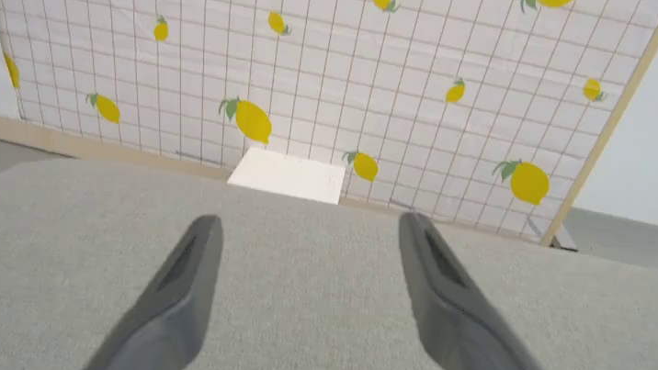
### Which one is more distant from the lens: the surface at <627, 292> or the lemon wall at pixel <304, 46>?
the lemon wall at pixel <304, 46>

### Is the surface at <551, 30> nearer to the camera than the surface at <82, 117>, or the other way round?
the surface at <551, 30>

### Compute the depth of the surface at <58, 76> in camera coordinates.
95.2 centimeters

### Range to the surface at <420, 262>?
9.4 centimeters

### Which of the surface at <64, 3> or the surface at <527, 285> is the shorter distance from the camera?
the surface at <527, 285>

### Determine the distance from the surface at <64, 3> to the lemon wall at pixel <304, 46>.
49.7 centimeters

### Distance between the surface at <58, 76> and the surface at <527, 285> please
100.5 centimeters

